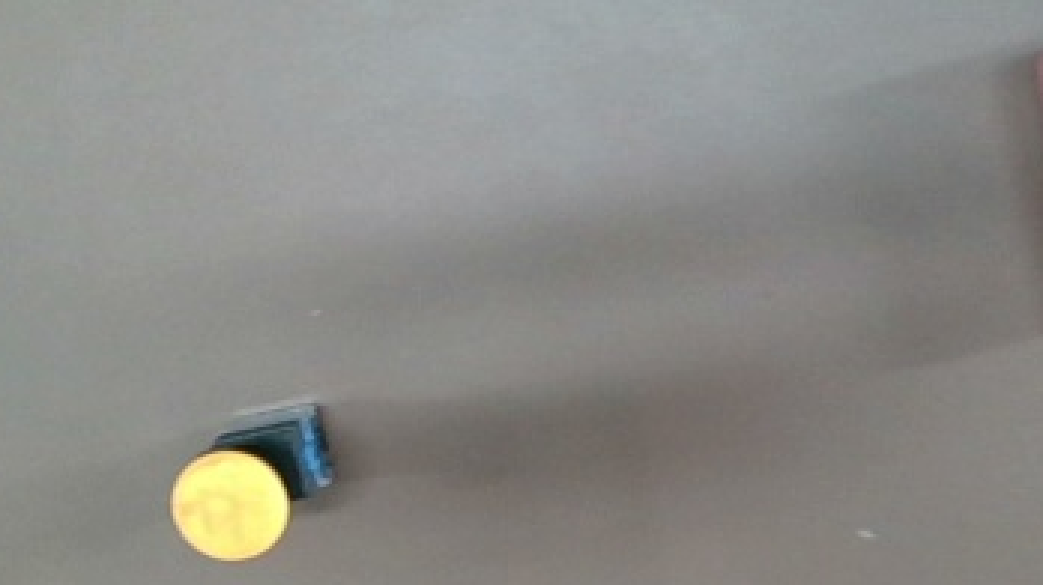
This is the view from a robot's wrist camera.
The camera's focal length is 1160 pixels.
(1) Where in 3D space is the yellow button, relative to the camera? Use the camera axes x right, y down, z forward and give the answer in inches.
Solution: [-4.1, 2.4, 15.3]
